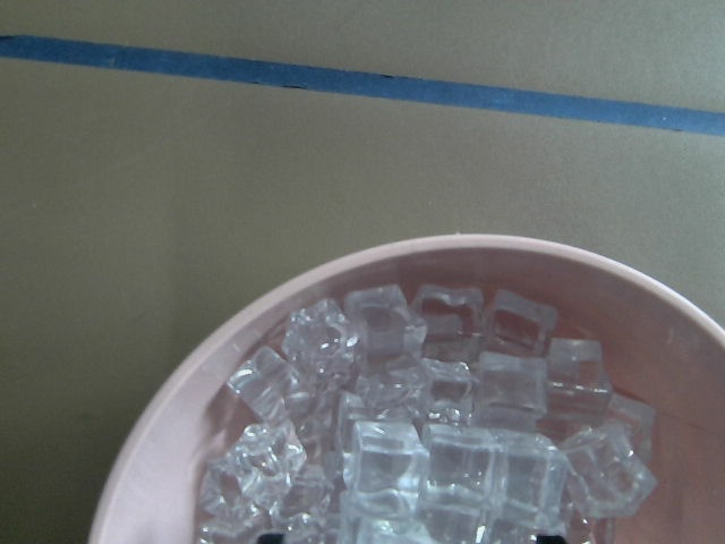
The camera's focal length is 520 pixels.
Operator: Is it false that the pink bowl at column 663, row 346 sits left of the photo's centre?
Robot: Yes.
Operator: If this photo were printed on thin paper and viewed from the back against a light, which side would the ice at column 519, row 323 be on, left or right?
Robot: Left.
Operator: Would the test x > width / 2 evaluate to true for the pink bowl at column 663, row 346?
Robot: Yes.
